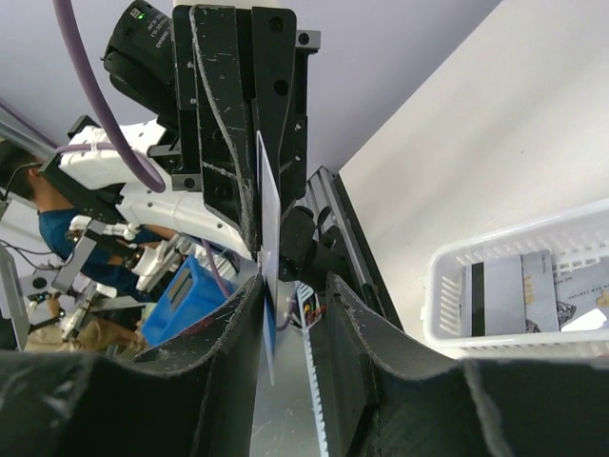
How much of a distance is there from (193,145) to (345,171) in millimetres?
520

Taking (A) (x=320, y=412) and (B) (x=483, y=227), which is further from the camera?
(A) (x=320, y=412)

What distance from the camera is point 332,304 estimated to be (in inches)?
4.51

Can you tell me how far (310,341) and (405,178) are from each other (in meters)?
0.276

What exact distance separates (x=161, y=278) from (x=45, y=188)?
600mm

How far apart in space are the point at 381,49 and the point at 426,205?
35.6 centimetres

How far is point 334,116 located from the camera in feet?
2.448

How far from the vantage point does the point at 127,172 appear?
0.419m

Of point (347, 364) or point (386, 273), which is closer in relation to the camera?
point (347, 364)

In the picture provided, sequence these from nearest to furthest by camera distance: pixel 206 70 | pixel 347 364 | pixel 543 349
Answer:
pixel 347 364
pixel 206 70
pixel 543 349

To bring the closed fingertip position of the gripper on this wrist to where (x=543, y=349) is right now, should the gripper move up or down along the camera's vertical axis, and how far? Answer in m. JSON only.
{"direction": "down", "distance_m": 0.075}

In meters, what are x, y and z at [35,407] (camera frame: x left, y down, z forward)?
(0.022, 0.014, 0.030)

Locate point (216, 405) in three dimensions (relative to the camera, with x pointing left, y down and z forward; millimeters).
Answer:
(14, 28, 61)

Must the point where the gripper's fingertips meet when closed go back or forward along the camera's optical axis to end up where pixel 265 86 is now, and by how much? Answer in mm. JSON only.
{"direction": "forward", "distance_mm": 27}

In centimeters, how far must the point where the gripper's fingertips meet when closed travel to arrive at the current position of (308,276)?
36.8

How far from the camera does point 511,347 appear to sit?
0.314 metres

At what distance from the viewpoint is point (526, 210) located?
1.221 ft

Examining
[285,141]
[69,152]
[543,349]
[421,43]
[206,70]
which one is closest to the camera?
[206,70]

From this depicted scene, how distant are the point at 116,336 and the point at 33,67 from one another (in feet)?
9.445

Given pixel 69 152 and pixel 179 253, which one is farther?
pixel 179 253

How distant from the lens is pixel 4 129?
0.644 m

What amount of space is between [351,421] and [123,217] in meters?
0.514

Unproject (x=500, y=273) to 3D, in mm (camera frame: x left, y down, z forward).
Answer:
(-185, 40, 351)

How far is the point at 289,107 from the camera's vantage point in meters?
0.198

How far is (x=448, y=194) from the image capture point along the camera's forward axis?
46.9 centimetres

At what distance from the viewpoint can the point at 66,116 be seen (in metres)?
0.665

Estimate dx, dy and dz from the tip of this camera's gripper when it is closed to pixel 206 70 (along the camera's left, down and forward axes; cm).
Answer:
(4.2, -9.5, 2.4)
